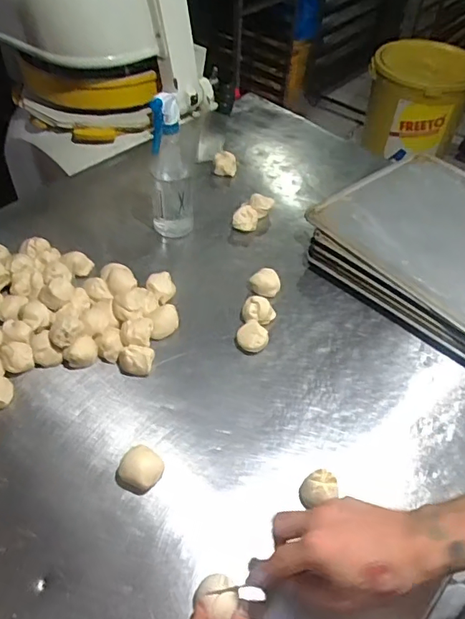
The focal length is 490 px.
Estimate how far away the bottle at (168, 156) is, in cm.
76.8
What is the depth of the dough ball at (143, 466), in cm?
56.2
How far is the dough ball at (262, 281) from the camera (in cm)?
77.7
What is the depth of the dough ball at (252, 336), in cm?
69.6
